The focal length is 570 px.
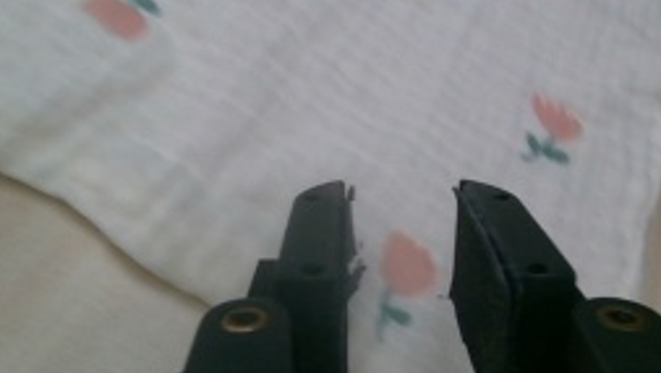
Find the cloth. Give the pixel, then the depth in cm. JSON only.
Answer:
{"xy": [340, 76], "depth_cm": 16.8}

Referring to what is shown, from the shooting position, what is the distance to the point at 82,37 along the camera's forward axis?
0.152 meters

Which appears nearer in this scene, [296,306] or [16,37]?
[296,306]

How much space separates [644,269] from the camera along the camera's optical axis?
162 millimetres

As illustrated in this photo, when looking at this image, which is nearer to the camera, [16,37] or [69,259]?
[69,259]

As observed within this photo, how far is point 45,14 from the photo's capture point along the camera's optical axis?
0.152m

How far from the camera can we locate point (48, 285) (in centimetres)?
12.0

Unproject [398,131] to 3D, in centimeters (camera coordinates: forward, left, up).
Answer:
(16.4, -2.0, 1.6)

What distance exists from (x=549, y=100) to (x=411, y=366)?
0.105 m

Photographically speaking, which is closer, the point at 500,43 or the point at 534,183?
the point at 534,183

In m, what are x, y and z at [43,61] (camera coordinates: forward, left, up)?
(0.146, 0.073, 0.032)

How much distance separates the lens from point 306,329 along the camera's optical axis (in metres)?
0.077

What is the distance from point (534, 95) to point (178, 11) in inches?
4.50

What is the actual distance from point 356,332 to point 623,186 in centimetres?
10.3

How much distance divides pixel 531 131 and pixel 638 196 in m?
0.040

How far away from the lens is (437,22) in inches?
7.51

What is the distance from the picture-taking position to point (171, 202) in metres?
0.136

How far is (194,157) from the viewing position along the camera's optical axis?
0.143 m
